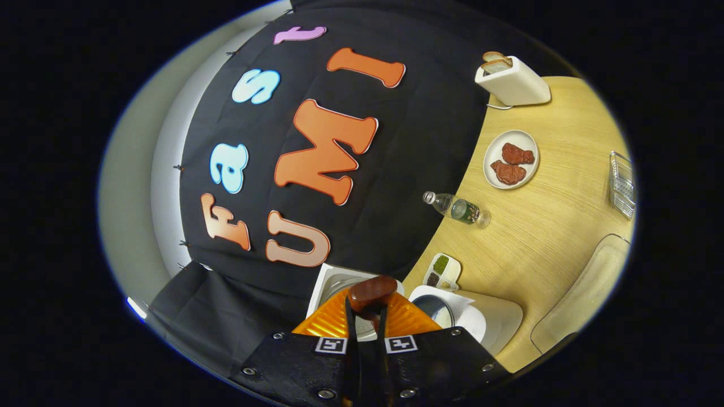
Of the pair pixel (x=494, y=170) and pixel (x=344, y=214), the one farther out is pixel (x=344, y=214).
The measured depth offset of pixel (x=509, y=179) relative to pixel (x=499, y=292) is 7.4 centimeters.
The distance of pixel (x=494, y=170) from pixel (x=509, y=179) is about 7.6 centimeters.
